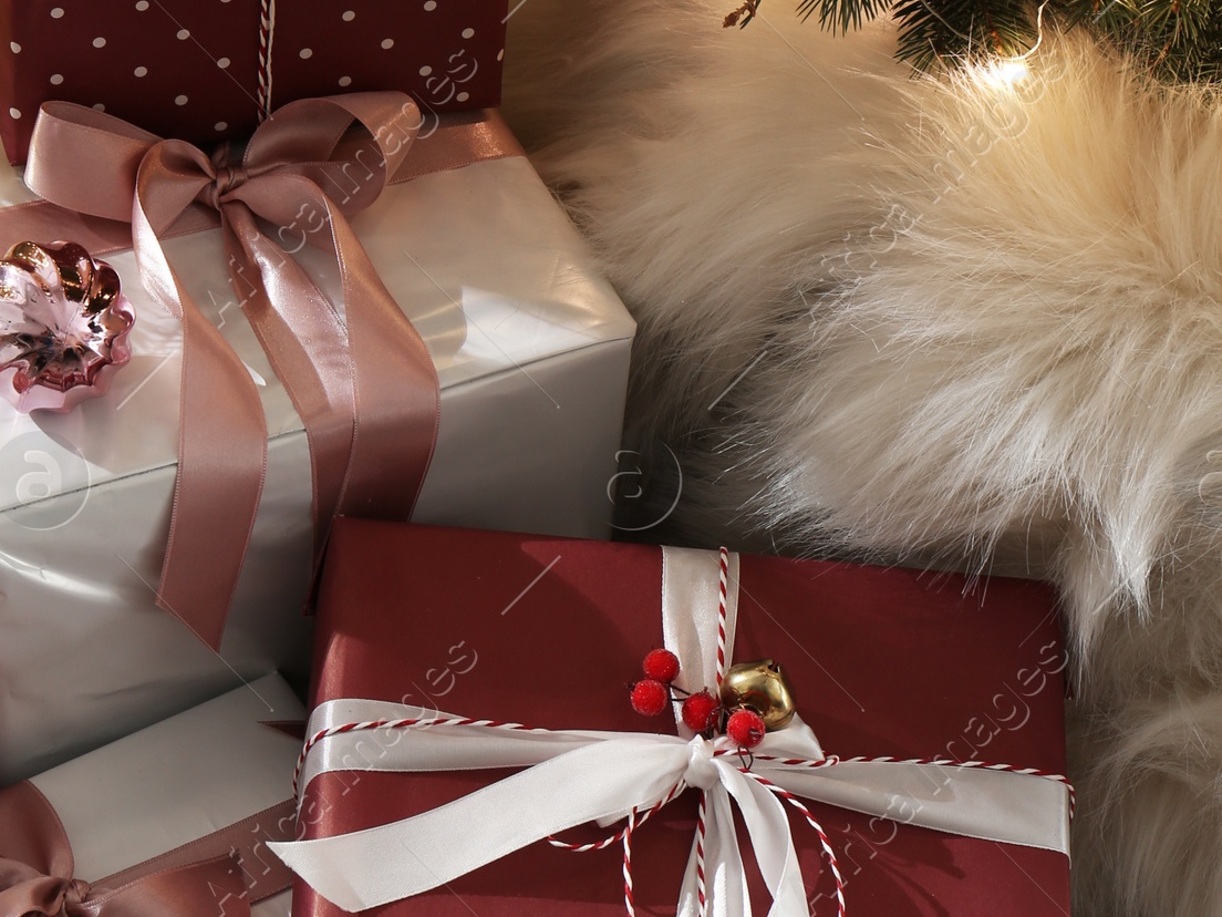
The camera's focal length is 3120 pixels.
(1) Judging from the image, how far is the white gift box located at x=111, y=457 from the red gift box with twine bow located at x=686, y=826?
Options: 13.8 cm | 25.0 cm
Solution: 25.0 cm
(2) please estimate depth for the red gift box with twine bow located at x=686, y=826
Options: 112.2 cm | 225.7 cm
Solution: 112.2 cm
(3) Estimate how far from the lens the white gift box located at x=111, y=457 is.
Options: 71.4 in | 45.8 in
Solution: 45.8 in
